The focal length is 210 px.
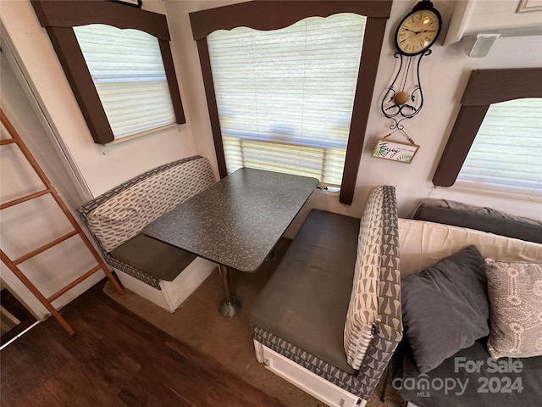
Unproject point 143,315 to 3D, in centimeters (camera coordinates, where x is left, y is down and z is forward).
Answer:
(98, 86, 164)

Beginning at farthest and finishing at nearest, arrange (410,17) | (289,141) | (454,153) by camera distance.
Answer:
(289,141), (454,153), (410,17)

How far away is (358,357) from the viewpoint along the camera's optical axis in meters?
0.88

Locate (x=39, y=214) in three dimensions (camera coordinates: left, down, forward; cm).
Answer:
(164, 8, 151)

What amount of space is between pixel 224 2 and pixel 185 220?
156cm

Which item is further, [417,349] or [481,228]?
[481,228]

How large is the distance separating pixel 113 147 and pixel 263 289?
4.96ft

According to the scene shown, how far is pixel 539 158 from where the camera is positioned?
124 cm

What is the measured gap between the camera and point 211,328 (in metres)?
1.55

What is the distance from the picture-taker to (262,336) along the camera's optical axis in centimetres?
113

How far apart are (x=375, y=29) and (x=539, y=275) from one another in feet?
4.97

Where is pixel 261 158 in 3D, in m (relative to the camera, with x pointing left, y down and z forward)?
(0.09, -0.43, 2.02)

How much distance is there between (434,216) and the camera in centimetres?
147

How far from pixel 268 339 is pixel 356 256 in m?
0.74

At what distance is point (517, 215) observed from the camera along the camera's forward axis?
141 centimetres

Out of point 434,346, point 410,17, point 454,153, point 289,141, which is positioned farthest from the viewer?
point 289,141

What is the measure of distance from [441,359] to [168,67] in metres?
2.63

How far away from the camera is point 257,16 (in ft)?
4.64

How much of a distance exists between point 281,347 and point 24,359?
174 centimetres

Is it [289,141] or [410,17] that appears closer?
[410,17]

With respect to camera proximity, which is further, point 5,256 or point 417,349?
point 5,256

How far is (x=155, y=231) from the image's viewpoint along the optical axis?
1222 mm

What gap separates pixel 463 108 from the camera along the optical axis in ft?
4.06
